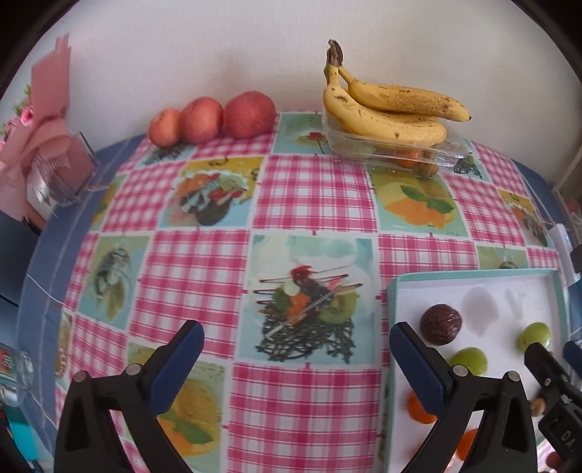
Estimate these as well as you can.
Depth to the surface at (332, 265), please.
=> That's 0.202 m.
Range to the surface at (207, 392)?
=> The surface at (207, 392) sits about 0.157 m away.
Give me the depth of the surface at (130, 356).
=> 0.168 m.
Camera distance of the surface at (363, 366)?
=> 0.162 m or so.
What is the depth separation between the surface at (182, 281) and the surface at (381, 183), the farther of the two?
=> It's 0.039 m farther away.
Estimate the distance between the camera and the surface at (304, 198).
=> The camera is 0.233 m from the surface at (304, 198).
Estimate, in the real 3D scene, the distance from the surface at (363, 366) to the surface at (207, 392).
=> My estimate is 0.135 m.
